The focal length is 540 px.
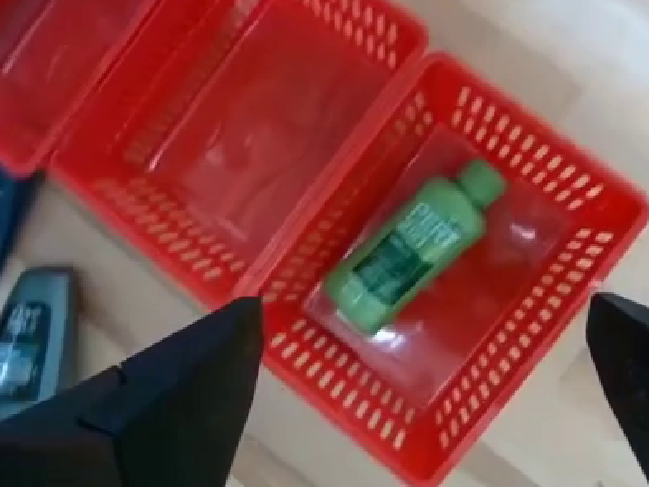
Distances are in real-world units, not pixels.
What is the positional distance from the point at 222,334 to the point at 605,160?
23.8 centimetres

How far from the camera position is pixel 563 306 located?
0.213 meters

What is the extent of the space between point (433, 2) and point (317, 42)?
65 mm

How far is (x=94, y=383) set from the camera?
7.4 cm

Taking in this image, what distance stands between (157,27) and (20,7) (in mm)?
118

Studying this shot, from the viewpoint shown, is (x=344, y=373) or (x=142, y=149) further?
(x=142, y=149)

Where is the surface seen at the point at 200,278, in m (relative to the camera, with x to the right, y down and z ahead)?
(-0.054, 0.015, 0.249)

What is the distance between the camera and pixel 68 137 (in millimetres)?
262

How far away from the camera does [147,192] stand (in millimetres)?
295

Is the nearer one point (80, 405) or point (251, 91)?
point (80, 405)

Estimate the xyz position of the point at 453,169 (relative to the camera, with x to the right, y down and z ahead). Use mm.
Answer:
(66, -38, 270)

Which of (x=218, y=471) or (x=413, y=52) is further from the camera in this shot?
(x=413, y=52)

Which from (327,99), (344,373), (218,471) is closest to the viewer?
(218,471)

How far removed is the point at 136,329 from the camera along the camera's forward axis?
1.029 feet

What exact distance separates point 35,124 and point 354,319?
0.659 feet

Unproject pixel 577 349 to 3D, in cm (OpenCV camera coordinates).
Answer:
(12.8, 5.4, 26.0)

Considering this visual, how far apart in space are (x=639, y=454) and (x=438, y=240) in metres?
0.167

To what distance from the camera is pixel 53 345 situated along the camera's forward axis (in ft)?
0.965

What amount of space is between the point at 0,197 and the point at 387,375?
23.0 centimetres

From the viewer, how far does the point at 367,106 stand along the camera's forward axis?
0.282 m

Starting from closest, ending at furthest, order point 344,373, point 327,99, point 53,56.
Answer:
point 344,373
point 327,99
point 53,56

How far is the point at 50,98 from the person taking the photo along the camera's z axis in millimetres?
321

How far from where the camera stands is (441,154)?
0.271 metres
